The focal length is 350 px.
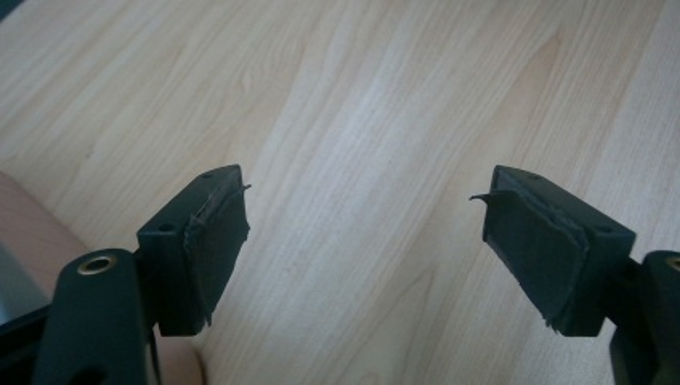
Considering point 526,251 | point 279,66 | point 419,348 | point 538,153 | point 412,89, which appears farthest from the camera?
point 279,66

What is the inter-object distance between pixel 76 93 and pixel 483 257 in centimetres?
31.0

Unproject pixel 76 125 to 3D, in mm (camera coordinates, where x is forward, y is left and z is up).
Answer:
(252, 193, 49)

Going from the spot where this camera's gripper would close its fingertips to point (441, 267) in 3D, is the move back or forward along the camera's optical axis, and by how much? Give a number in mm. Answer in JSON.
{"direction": "forward", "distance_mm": 39}

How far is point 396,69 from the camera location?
20.2 cm

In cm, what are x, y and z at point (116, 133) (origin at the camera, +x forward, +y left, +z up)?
(23.7, 15.3, 4.0)

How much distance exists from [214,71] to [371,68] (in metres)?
0.111

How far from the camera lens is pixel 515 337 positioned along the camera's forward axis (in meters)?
0.134

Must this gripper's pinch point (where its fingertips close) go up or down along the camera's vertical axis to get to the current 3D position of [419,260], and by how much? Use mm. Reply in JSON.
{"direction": "down", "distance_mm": 28}

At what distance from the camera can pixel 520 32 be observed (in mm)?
192

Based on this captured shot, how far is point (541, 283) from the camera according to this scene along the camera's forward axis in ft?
0.266

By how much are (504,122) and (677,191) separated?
0.238 ft

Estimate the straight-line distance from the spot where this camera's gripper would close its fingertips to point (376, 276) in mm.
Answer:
57

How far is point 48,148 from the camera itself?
24.8cm

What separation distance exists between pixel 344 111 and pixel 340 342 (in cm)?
12.1

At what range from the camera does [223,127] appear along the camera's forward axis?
21.5 centimetres

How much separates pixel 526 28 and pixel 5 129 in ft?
1.233

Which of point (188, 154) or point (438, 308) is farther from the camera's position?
point (188, 154)

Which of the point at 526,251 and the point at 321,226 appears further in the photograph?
the point at 321,226

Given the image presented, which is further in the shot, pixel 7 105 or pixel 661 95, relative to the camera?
pixel 7 105

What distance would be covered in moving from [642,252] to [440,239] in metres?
0.077

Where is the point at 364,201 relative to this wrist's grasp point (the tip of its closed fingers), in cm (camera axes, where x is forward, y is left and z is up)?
(6.0, -0.2, -0.2)

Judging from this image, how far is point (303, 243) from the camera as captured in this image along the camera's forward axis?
0.170 metres

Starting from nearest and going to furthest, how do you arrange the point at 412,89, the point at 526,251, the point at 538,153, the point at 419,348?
the point at 526,251, the point at 419,348, the point at 538,153, the point at 412,89

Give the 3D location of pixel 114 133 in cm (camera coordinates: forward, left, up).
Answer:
(23.7, 15.5, 4.0)

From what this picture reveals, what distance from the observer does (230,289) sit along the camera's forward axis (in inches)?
6.67

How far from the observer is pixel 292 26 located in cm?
24.0
